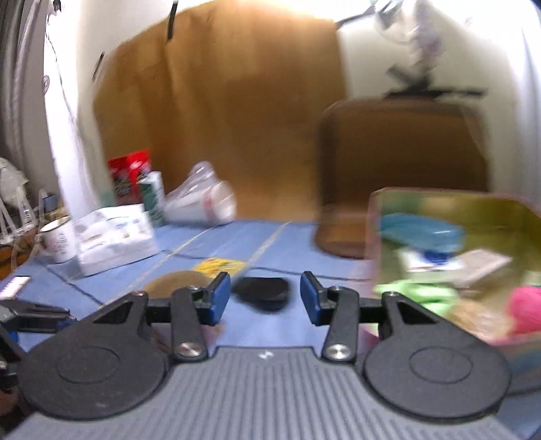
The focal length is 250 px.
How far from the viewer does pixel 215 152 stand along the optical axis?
0.560 m

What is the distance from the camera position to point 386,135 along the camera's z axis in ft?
1.323

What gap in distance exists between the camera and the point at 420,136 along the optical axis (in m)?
0.382

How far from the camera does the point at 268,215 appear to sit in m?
0.555

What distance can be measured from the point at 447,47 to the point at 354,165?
13.57 inches

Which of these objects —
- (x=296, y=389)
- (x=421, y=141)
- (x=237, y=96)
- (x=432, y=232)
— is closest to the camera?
(x=296, y=389)

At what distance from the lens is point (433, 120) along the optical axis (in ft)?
1.192

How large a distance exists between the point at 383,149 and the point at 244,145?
0.286 metres

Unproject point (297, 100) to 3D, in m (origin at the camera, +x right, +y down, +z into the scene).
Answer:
(0.067, -0.232, 0.457)

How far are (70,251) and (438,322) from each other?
617 mm

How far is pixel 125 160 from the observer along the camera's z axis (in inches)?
20.99

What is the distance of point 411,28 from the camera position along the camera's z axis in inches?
11.21

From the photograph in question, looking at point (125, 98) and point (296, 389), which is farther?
point (125, 98)

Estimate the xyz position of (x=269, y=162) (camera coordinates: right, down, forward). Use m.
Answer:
(0.012, -0.118, 0.527)

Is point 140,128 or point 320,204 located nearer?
point 320,204

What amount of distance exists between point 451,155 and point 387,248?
254mm

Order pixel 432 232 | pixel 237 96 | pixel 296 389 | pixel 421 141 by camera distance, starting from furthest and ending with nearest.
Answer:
1. pixel 237 96
2. pixel 421 141
3. pixel 432 232
4. pixel 296 389

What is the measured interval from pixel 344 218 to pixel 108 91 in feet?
2.447

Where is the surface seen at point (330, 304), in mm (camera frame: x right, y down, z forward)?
(27, 34, 94)

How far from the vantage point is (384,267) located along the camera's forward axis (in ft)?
0.892

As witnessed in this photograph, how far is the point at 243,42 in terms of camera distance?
1.416 ft

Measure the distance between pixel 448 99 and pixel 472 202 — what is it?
0.208m

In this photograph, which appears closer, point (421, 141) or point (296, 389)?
point (296, 389)
